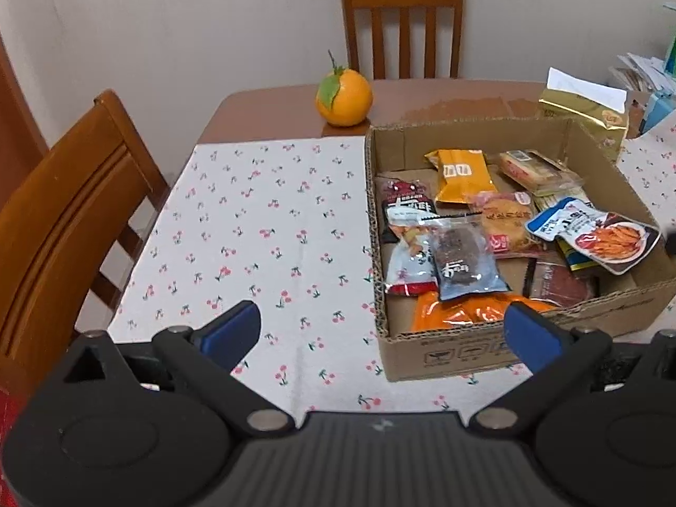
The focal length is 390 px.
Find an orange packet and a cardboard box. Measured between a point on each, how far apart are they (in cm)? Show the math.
Orange packet: pixel (463, 171), depth ≈ 39.1 cm
Cardboard box: pixel (632, 299), depth ≈ 23.6 cm
Gap across the image ≈ 14.4 cm
Depth gap = 39.1 − 23.6 = 15.5 cm
Total distance = √(gap across the image² + depth gap²) = √(14.4² + 15.5²) = 21.2 cm
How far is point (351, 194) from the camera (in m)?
0.43
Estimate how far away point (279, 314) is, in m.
0.32
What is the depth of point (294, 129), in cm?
53.5
